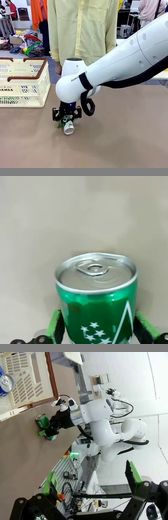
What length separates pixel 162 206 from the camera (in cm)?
9.5

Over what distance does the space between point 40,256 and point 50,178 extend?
0.064m

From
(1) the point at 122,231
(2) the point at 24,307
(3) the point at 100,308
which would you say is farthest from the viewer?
(2) the point at 24,307

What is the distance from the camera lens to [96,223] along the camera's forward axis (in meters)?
0.113

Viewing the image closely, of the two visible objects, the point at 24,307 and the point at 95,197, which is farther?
the point at 24,307

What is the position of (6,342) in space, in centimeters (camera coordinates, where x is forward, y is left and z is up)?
(22.1, 13.2, -13.3)

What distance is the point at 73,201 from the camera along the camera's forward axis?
11.0cm

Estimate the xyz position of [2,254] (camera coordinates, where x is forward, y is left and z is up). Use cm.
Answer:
(14.6, 8.1, 0.6)

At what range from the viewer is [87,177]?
0.101 metres

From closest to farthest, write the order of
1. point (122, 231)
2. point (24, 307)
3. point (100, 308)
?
point (100, 308) < point (122, 231) < point (24, 307)

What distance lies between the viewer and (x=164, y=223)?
0.327 feet

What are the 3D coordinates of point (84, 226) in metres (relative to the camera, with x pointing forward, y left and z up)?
(0.116, 0.000, 0.024)

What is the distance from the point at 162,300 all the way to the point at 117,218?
0.079 meters

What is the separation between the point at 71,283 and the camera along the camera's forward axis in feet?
0.303

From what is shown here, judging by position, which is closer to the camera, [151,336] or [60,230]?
[151,336]

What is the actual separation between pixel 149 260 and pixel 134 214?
0.036 m

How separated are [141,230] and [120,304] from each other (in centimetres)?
5.4

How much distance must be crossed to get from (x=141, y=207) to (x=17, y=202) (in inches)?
3.81

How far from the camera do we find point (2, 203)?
12.4 centimetres

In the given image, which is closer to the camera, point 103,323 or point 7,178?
point 103,323

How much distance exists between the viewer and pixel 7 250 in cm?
14.2

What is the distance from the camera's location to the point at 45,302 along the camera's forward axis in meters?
0.156

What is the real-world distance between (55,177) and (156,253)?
0.094 metres
